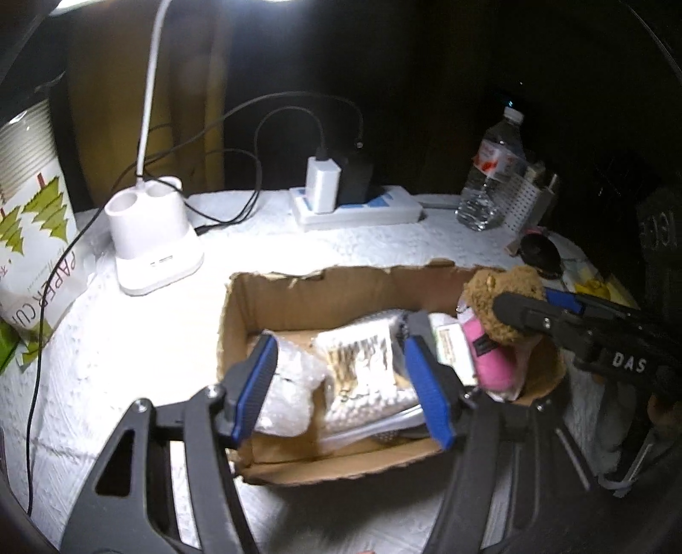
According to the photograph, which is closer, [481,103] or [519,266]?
[519,266]

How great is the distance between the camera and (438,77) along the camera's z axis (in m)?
0.602

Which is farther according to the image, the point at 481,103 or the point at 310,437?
the point at 481,103

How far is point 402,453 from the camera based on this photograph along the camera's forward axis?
118 mm

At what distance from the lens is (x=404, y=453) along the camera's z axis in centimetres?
11.8

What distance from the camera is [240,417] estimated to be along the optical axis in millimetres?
70

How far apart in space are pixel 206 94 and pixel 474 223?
505 millimetres

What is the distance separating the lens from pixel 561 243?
16.08 inches

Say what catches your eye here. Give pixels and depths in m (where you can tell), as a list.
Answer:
- power strip (362, 210): 0.337 m
- white lamp (149, 238): 0.220 m
- bubble-wrap wad (285, 396): 0.140 m
- box (298, 293): 0.188 m
- pink roll (489, 362): 0.177 m
- paper-cup bag (33, 238)

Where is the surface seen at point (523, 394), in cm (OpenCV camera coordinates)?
(17.1, 11.1, 17.8)

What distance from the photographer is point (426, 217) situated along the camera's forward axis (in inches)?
16.01

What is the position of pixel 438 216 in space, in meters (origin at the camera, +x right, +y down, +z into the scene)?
(0.171, -0.101, 0.420)

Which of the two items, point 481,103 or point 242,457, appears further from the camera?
point 481,103

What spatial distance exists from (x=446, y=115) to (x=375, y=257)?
2.447ft

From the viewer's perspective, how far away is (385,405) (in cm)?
14.4

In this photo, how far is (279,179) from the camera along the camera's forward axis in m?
0.501

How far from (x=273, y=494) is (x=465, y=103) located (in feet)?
3.549

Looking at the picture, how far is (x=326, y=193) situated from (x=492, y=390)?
0.883 feet
